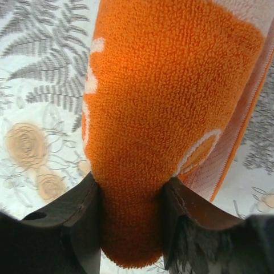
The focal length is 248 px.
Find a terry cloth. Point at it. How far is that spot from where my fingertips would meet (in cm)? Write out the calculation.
Where the fingertips would meet: pixel (132, 168), depth ≈ 14.9 cm
Terry cloth: pixel (163, 85), depth ≈ 9.4 cm
Ahead = object depth - fingertip depth = 9.4 - 14.9 = -5.5 cm
Right of the fingertips ≈ 1.2 cm
Down from the fingertips ≈ -3.8 cm
Straight-line distance = sqrt(ahead^2 + right^2 + down^2) = sqrt((-5.5)^2 + 1.2^2 + (-3.8)^2) = 6.8 cm
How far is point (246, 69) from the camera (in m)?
0.104
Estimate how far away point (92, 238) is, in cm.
9.9
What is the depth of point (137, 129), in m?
0.099
